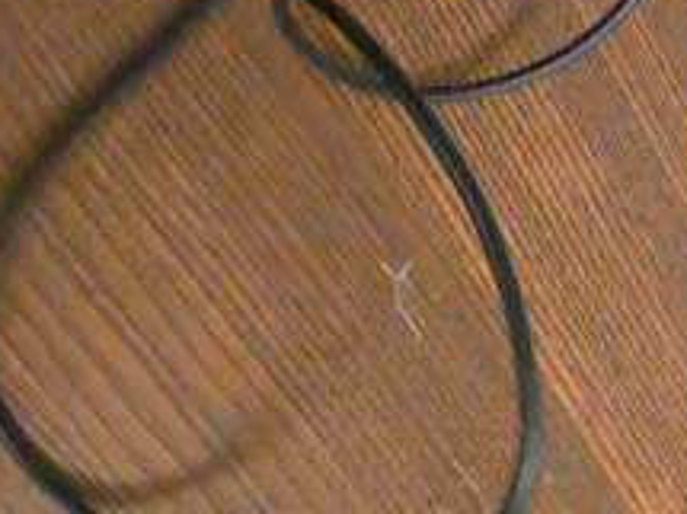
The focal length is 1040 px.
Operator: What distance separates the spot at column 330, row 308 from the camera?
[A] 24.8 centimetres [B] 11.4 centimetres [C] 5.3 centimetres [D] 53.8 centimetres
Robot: A
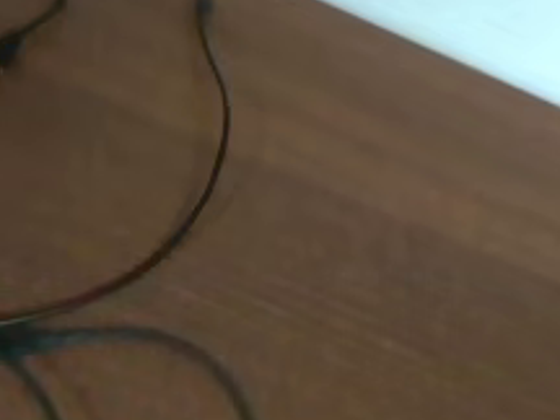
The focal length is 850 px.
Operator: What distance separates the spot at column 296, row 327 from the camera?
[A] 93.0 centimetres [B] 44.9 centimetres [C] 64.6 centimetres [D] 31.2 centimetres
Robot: B
